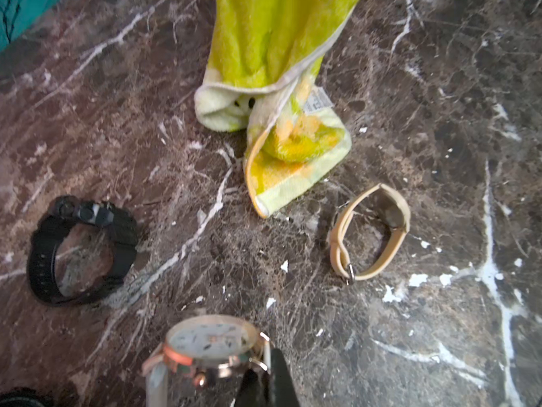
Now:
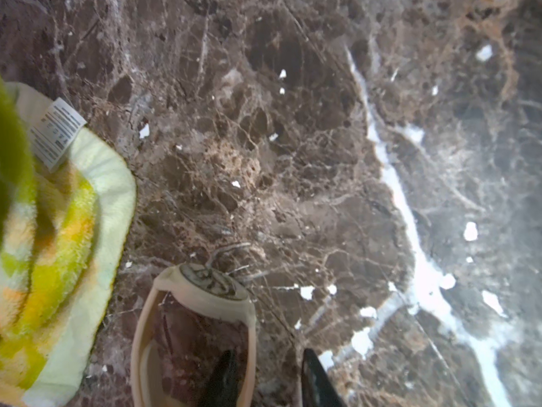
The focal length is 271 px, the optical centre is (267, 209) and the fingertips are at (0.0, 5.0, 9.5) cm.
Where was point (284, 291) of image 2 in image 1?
[412, 237]
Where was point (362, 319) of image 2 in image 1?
[450, 270]
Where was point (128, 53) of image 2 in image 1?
[369, 93]
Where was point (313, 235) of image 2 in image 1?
[438, 222]
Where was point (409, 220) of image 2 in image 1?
[490, 242]
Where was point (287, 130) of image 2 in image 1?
[442, 173]
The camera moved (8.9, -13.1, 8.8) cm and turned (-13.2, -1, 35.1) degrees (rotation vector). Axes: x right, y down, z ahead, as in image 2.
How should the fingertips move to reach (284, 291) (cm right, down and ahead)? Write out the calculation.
Match in image 1: (412, 237)
Lens distortion: small
Without the rotation = (412, 237) rotated by (13.2, 1, -35.1) degrees = (394, 83)
Parallax in y = 83 − 291 = -208 px
Pixels from centre = 83 − 209 = -126 px
Depth = (focal length × move down − pixels from centre × move ahead) / parallax = (271 × (-13.1) − (-126) × 8.8) / (-208) = (-3550.1 − (-1108.8)) / (-208) = -2441.3 / (-208) = 11.7 cm
Right of the camera ≈ 0.7 cm
Down from the camera ≈ 3.3 cm
From the fingertips = (right, down, depth) − fingertips = (0.7, 3.3, 11.7) − (0.0, 5.0, 9.5) = (0.7, -1.7, 2.2) cm
Between the fingers? no
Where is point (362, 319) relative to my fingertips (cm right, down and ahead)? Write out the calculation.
Match in image 1: (450, 270)
Lens distortion: small
Without the rotation = (450, 270) rotated by (13.2, 1, -35.1) degrees = (444, 90)
Parallax in y = 90 − 319 = -229 px
Pixels from centre = 90 − 209 = -119 px
Depth = (focal length × move down − pixels from centre × move ahead) / parallax = (271 × (-13.1) − (-119) × 8.8) / (-229) = (-3550.1 − (-1047.2)) / (-229) = -2502.9 / (-229) = 10.9 cm
Right of the camera ≈ 3.9 cm
Down from the camera ≈ 4.1 cm
From the fingertips = (right, down, depth) − fingertips = (3.9, 4.1, 10.9) − (0.0, 5.0, 9.5) = (3.9, -0.9, 1.4) cm
Between the fingers? no
